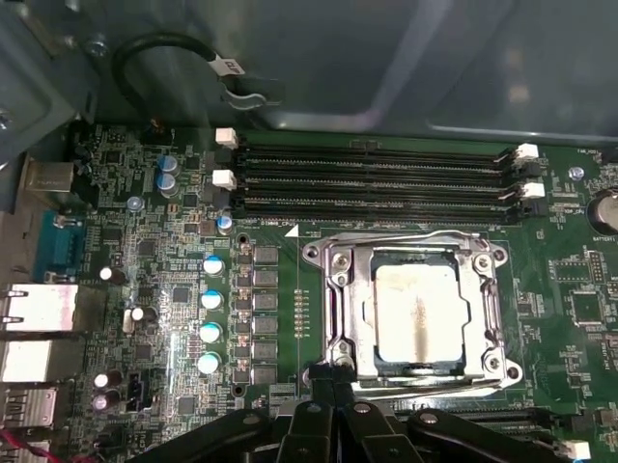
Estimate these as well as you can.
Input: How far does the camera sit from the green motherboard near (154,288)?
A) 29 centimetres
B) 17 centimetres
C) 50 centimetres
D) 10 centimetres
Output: B)
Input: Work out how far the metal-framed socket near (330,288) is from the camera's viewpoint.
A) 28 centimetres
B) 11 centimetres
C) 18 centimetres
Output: C)
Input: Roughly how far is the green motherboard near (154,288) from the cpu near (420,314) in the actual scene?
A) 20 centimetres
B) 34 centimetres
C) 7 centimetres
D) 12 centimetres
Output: D)
